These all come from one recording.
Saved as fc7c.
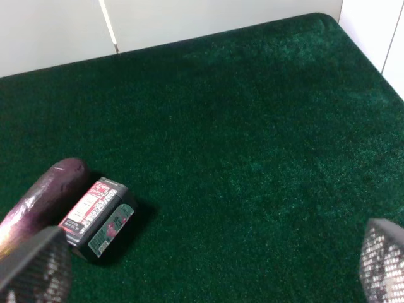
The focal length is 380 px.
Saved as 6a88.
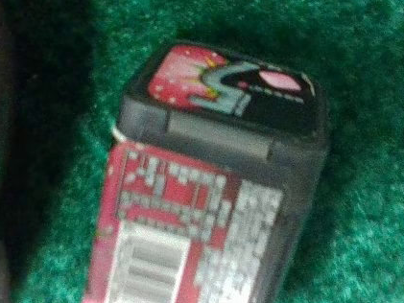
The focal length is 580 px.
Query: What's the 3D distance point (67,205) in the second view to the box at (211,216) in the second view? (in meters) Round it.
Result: 0.07m.
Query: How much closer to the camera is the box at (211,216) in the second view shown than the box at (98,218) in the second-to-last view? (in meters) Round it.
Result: 0.28m.
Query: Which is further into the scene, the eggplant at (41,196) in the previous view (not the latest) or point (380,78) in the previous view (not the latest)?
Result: Point (380,78) in the previous view (not the latest).
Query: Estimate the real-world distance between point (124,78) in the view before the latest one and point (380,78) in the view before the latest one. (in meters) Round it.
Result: 0.39m.
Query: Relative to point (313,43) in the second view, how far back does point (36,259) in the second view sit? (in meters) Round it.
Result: 0.03m.
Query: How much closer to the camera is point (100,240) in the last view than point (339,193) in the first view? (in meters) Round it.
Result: 0.32m.
